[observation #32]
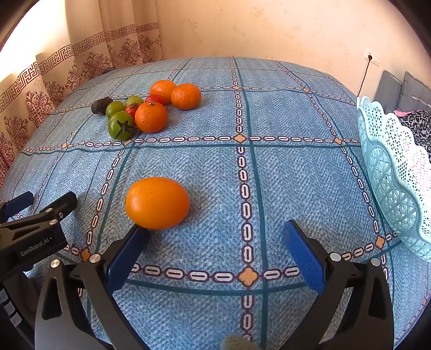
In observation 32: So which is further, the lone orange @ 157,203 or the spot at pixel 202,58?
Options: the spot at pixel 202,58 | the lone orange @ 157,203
the spot at pixel 202,58
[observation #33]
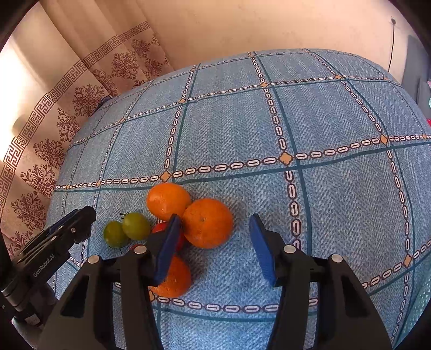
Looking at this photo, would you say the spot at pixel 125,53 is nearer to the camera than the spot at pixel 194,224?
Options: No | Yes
No
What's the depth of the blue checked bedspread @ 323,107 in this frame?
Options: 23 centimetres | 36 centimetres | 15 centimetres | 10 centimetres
15 centimetres
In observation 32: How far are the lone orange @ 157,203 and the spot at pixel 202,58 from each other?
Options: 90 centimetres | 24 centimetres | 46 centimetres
46 centimetres
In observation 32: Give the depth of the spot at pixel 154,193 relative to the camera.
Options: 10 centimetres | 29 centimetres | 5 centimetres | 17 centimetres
10 centimetres
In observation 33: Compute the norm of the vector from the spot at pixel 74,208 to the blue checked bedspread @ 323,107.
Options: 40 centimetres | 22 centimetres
40 centimetres
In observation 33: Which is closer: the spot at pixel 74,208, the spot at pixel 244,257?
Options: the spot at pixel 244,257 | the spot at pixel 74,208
the spot at pixel 244,257
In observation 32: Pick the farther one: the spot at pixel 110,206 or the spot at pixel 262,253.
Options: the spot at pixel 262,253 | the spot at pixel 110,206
the spot at pixel 110,206
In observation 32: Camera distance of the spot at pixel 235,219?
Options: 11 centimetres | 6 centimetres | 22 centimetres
11 centimetres
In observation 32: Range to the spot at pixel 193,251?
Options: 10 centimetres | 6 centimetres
10 centimetres
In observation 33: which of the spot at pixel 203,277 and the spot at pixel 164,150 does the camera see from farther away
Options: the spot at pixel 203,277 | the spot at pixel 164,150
the spot at pixel 164,150
